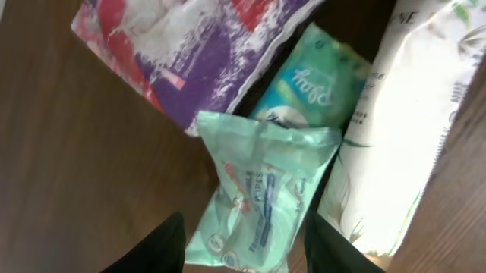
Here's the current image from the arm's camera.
### When laying out callouts, which side of the white Pantene conditioner tube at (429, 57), right or left, is farther from the gripper?
right

### If this photo were flipped horizontally, which side of the white Pantene conditioner tube would the packet at (311, 95) appear on, right or left?
right

